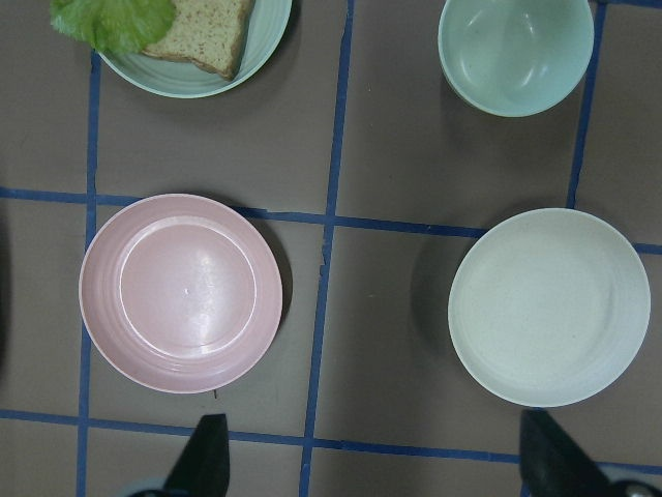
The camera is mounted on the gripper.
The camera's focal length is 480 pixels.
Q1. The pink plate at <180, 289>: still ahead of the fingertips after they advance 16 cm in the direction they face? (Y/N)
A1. Y

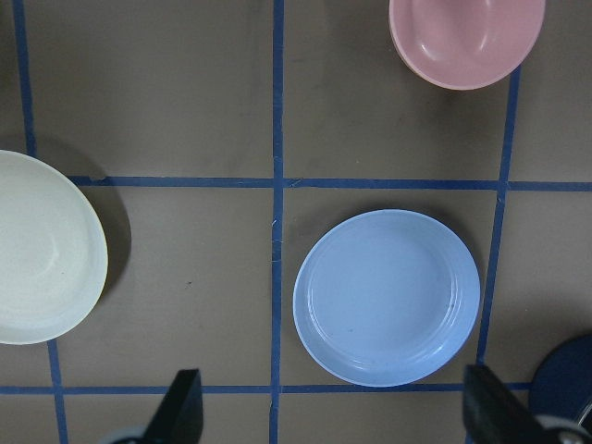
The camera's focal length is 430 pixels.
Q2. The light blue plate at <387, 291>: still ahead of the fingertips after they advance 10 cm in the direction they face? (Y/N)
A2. Y

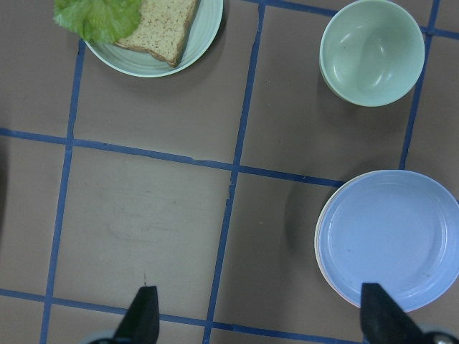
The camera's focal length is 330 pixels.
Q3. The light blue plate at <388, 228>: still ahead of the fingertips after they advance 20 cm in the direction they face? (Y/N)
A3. Y

